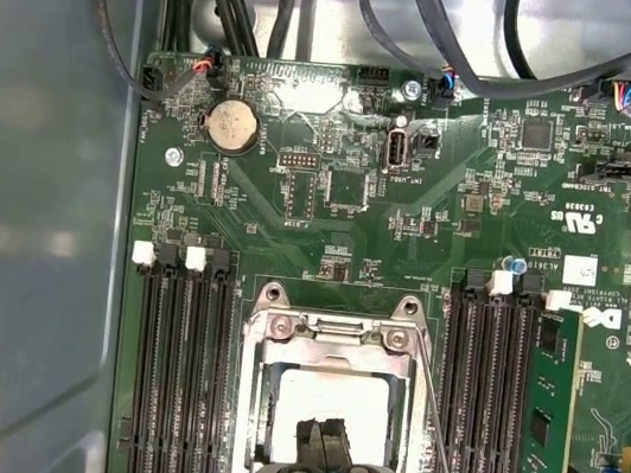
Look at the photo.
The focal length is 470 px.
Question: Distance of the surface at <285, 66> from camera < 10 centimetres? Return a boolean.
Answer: False

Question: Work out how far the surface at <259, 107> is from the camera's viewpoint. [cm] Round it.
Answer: Estimated at 19 centimetres.

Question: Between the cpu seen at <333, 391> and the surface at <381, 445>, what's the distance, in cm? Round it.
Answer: My estimate is 3 centimetres.

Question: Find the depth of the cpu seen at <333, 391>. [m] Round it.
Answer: Close to 0.18 metres.

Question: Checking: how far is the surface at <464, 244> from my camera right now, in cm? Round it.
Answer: Roughly 19 centimetres from the viewpoint.

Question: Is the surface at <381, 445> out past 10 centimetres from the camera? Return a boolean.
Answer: True

